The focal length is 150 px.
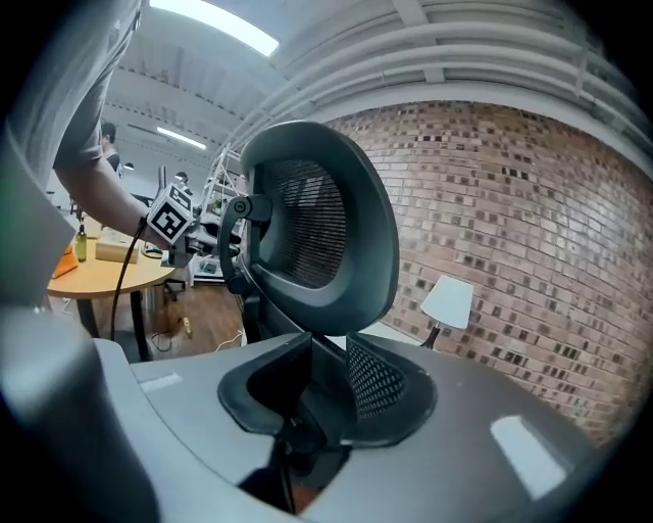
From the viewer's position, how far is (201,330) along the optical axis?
1.115 meters

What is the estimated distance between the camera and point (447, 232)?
2.123 ft

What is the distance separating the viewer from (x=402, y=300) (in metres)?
0.750

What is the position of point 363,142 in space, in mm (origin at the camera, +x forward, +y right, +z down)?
(1007, 272, -892)

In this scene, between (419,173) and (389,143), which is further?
(389,143)

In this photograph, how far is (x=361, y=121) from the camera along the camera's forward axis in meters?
1.039

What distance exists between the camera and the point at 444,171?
0.662m

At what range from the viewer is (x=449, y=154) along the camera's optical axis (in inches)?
25.22

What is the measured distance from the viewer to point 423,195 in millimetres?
731

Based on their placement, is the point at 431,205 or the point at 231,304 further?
the point at 231,304

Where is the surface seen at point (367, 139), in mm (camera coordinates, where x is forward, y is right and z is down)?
(988, 302, -910)

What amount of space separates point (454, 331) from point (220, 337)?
5.706 feet

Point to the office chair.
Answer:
(316,214)

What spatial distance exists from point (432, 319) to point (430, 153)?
3.055ft

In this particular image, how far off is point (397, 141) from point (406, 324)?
1.148m

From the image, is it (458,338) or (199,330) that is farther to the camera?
(199,330)

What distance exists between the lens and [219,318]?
1.393 metres

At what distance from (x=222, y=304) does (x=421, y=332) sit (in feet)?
6.660
